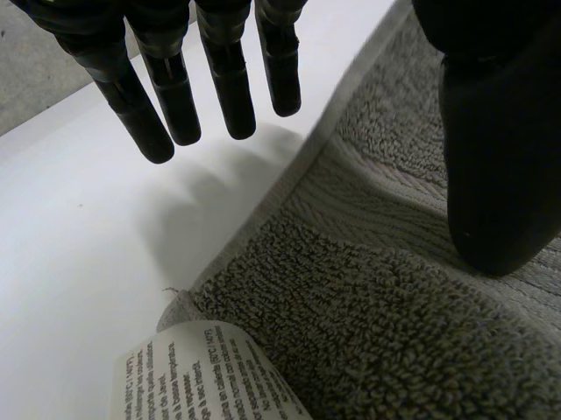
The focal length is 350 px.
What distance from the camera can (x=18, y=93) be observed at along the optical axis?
479 millimetres

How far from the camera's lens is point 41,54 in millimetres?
477

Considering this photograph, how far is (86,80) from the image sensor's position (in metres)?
0.518

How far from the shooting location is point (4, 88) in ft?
1.537
